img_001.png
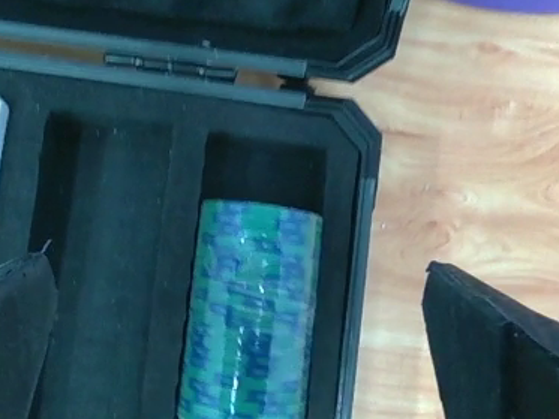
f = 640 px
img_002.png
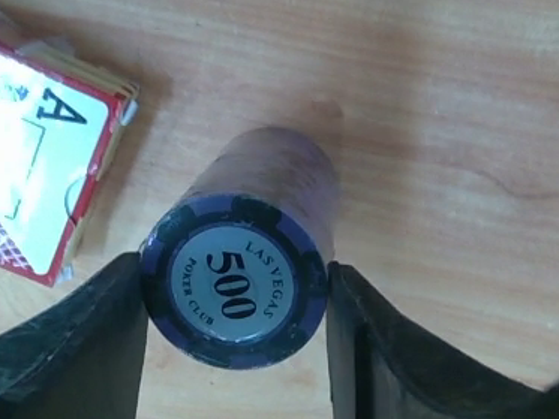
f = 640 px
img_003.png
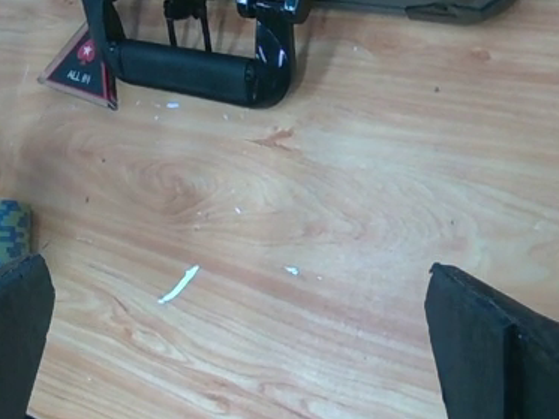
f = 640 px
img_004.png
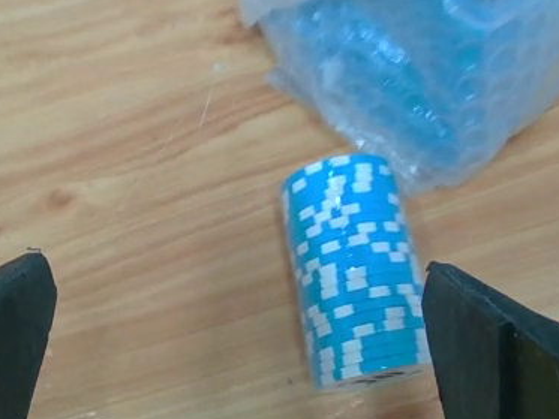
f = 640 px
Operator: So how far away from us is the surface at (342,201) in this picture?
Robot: About 19.8cm.
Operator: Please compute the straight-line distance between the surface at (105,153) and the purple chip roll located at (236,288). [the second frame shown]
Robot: About 7.1cm.
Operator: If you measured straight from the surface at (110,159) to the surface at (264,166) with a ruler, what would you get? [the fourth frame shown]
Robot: About 6.2cm.
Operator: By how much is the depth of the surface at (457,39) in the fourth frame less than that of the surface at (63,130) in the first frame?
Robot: 2.8cm.
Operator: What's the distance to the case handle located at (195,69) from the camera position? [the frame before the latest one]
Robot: About 34.8cm.
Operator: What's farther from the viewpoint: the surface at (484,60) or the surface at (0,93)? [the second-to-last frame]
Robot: The surface at (0,93).
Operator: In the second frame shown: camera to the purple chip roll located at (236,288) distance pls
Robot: About 13.0cm.
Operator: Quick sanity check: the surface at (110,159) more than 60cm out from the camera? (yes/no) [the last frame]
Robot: No.
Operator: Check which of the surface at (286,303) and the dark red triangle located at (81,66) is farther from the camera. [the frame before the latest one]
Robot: The dark red triangle located at (81,66).
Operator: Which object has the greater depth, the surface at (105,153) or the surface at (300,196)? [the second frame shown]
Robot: The surface at (105,153).
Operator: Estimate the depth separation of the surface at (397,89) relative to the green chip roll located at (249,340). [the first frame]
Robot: About 8.1cm.
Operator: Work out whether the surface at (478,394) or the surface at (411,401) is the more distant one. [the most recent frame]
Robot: The surface at (411,401).
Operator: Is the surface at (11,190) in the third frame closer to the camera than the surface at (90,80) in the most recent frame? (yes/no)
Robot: No.
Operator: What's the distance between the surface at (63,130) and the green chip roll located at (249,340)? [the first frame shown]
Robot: About 9.4cm.
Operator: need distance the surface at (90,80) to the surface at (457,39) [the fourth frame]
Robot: About 15.5cm.
